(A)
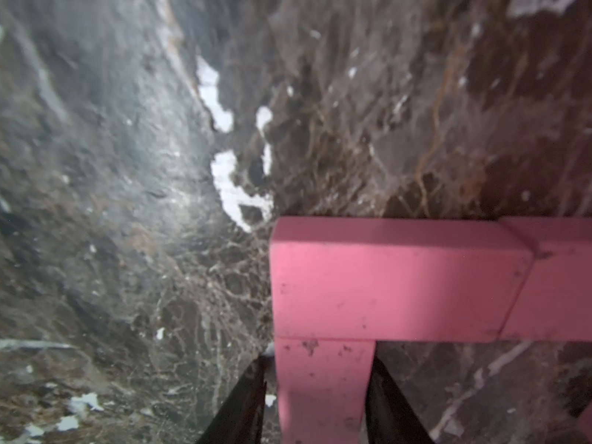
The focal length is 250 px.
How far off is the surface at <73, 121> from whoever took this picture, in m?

The surface at <73, 121> appears at a camera distance of 0.065m.

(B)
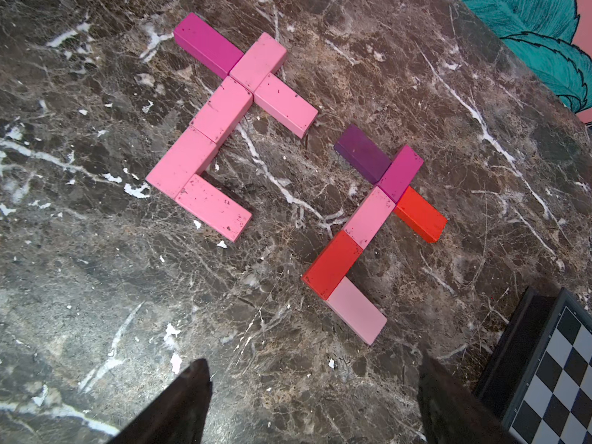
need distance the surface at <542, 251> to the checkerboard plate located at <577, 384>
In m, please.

The distance of the surface at <542, 251> from the checkerboard plate located at <577, 384> is about 0.145m.

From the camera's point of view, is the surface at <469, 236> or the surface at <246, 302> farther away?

When the surface at <246, 302> and the surface at <469, 236> are compared by camera distance, the farther is the surface at <469, 236>.

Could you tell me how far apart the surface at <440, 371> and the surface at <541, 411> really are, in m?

A string stretched from the surface at <440, 371> to the surface at <541, 411> would measure 0.282m.

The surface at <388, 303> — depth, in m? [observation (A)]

The camera sees the surface at <388, 303> at a depth of 0.061m.

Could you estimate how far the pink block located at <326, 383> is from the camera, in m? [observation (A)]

The pink block located at <326, 383> appears at a camera distance of 0.076m.

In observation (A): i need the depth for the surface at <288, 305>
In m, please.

The surface at <288, 305> lies at roughly 0.064m from the camera.

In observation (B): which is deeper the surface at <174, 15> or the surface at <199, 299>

As for the surface at <174, 15> and the surface at <199, 299>, the farther away is the surface at <174, 15>.

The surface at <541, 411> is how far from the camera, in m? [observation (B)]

The surface at <541, 411> is at a depth of 0.230m.

